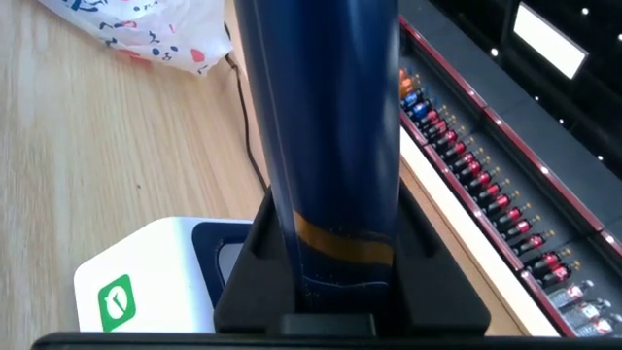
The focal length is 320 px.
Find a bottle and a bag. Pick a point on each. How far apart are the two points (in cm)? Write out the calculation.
Bottle: pixel (569, 295), depth ≈ 146.3 cm
Bag: pixel (167, 32), depth ≈ 30.5 cm
Offset in the image plane ≈ 151.0 cm
Depth offset = 146.3 - 30.5 = 115.8 cm
Total distance = sqrt(offset in the image plane^2 + depth offset^2) = sqrt(151.0^2 + 115.8^2) = 190.3 cm
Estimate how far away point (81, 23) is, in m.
0.241
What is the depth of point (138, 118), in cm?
24.4
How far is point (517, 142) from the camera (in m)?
1.708
